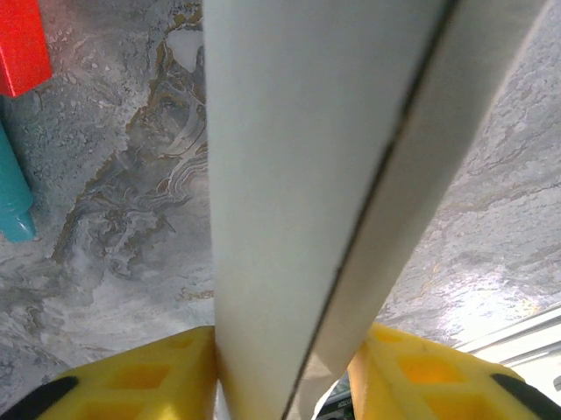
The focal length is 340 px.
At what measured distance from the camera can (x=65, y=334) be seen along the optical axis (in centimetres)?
41.6

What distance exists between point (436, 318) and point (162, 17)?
0.277 meters

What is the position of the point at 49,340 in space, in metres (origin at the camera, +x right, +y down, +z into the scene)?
(-0.301, 0.170, 0.440)

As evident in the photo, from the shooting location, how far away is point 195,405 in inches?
2.65

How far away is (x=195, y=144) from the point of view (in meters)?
0.201

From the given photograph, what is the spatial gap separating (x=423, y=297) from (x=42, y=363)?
54.6cm

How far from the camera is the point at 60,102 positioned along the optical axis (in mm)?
197

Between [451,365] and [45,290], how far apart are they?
1.313 ft

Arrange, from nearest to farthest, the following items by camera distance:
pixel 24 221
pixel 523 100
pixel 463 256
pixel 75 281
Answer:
pixel 523 100
pixel 463 256
pixel 24 221
pixel 75 281

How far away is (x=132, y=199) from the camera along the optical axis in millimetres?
241

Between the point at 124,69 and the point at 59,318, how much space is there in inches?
13.39

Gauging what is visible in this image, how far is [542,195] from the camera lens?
185 millimetres

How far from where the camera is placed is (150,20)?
0.522 feet

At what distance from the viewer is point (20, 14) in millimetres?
155

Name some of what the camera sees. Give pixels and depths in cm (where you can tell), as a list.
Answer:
- red block [19,45]: 15.8 cm
- box [298,175]

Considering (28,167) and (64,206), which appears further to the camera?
(64,206)

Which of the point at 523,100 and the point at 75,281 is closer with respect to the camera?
the point at 523,100

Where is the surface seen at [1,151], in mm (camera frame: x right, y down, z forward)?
(-172, -36, 208)
